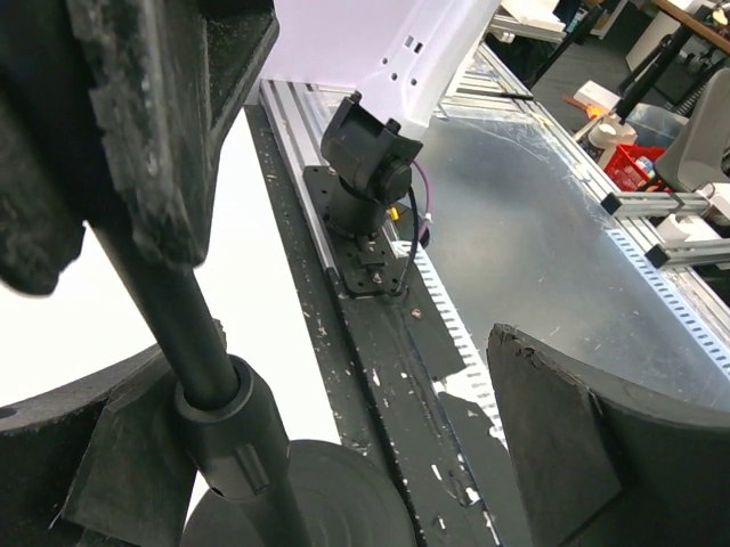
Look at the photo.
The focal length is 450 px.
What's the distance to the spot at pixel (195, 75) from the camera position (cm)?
Looks like 6.6cm.
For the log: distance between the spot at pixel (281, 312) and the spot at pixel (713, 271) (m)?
Roughly 0.774m in a straight line.
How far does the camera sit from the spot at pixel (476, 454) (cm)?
About 38.6cm.
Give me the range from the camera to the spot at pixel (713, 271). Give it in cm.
The spot at pixel (713, 271) sits about 77.4cm away.
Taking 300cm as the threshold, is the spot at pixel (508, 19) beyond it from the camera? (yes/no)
No.
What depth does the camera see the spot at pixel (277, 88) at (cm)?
It's about 66.8cm away.
